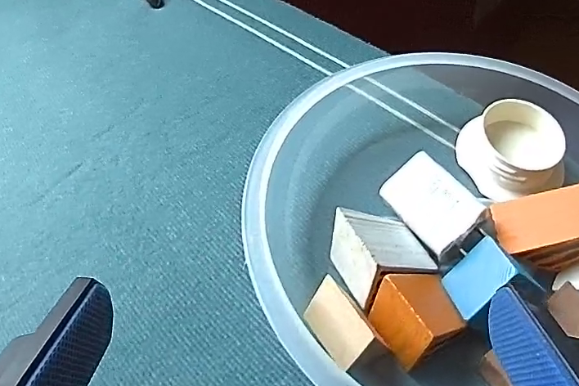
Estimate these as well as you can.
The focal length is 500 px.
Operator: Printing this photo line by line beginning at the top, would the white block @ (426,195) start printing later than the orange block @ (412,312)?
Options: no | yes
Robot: no
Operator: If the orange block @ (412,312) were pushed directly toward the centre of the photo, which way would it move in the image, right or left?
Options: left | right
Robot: left
